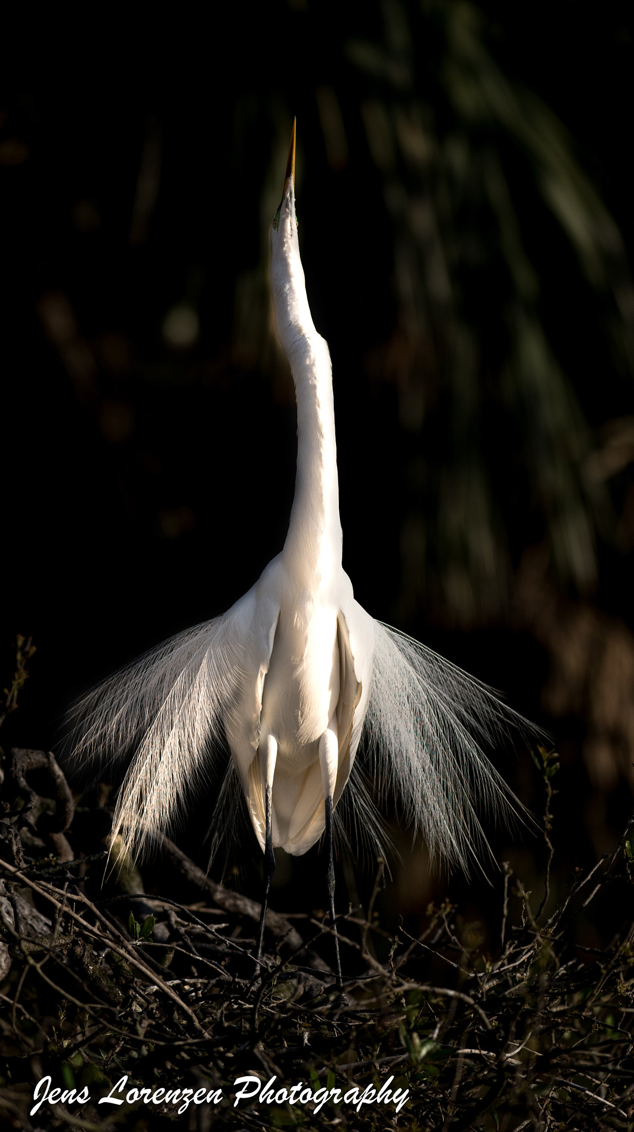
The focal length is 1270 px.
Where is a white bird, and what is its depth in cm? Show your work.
Position in the image: (299, 672)
Edge pixels: (292, 136), (340, 985)
Apparent span = sqrt((340 - 292)^2 + (985 - 136)^2) = 850 px
Actual span: about 100.0 cm
Depth = focal length * actual span / apparent span = 1270 * 100.0 / 850 = 149.4 cm
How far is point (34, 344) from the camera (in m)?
1.794
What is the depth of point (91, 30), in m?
1.684
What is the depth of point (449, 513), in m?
1.695
